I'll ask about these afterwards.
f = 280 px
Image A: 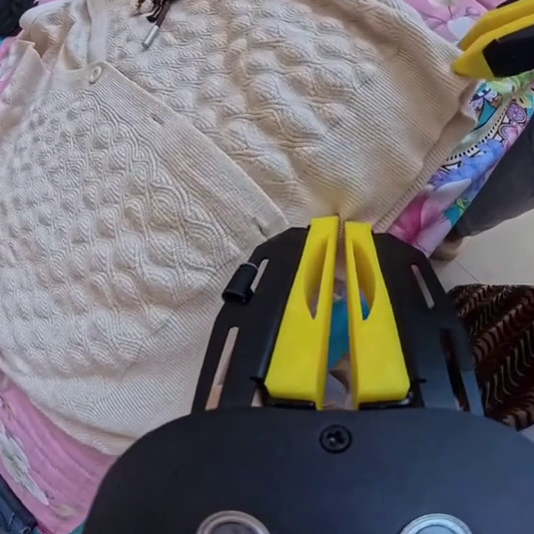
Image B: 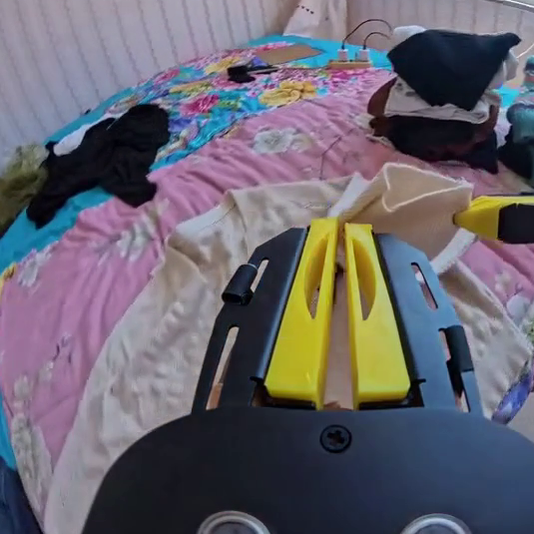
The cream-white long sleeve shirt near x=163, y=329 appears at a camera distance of 0.44 metres.
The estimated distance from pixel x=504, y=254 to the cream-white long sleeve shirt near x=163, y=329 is 0.60 metres.
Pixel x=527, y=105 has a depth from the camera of 0.40 metres.
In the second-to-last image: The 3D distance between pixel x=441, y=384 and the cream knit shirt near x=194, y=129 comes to 0.21 metres.
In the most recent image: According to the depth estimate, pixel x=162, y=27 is 1.39 metres from the camera.
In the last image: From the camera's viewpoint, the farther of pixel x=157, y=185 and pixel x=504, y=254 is pixel x=157, y=185.
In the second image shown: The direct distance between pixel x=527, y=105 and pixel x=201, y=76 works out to 1.52 metres.
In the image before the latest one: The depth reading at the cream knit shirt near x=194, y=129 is 0.20 metres.
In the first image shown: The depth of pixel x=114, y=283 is 0.21 metres.
